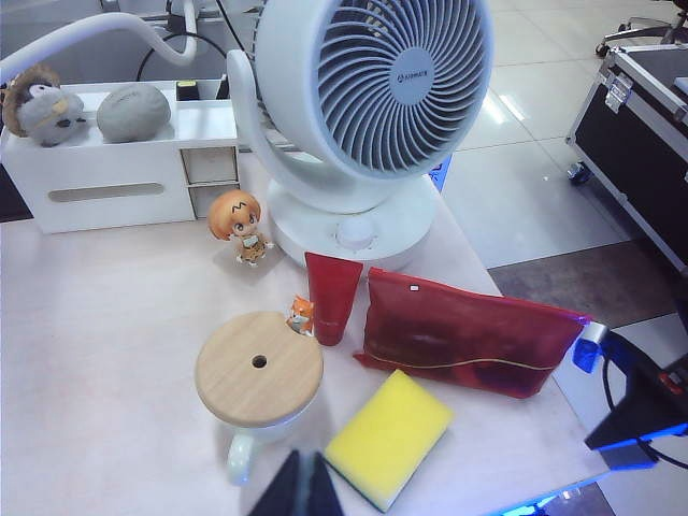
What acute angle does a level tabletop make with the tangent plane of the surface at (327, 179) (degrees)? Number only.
26
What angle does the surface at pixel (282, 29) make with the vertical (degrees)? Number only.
23
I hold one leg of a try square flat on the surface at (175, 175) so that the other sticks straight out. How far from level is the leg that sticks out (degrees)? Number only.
2
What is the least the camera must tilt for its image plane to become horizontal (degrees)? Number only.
41
